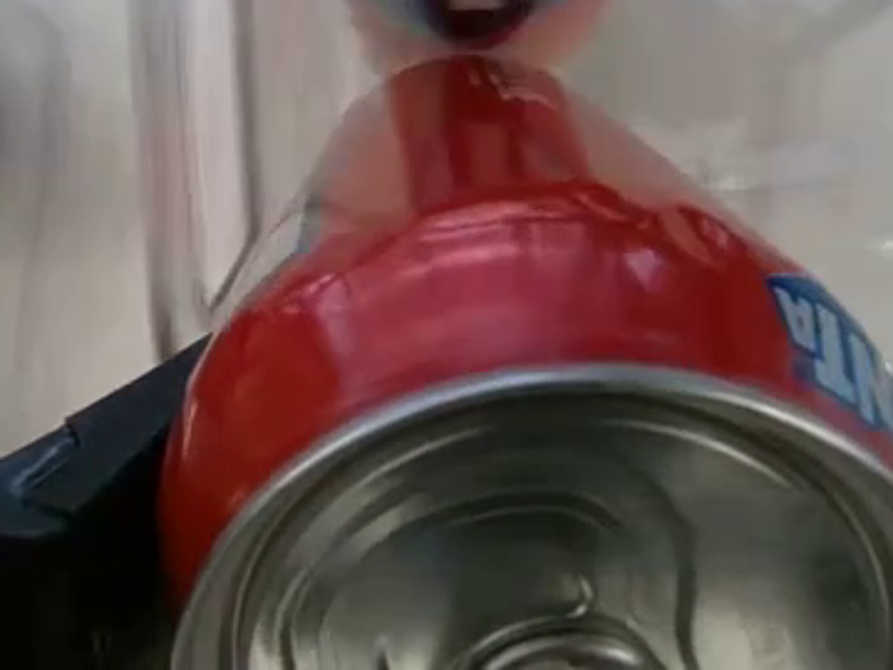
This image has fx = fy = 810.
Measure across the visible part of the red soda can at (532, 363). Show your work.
Actual span ~ 6.2 cm
Edges: (202, 363), (881, 363)
Apparent span = 881 - 202 = 679 px
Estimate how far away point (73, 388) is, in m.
0.214
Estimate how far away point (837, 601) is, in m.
0.063
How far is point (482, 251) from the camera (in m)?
0.067
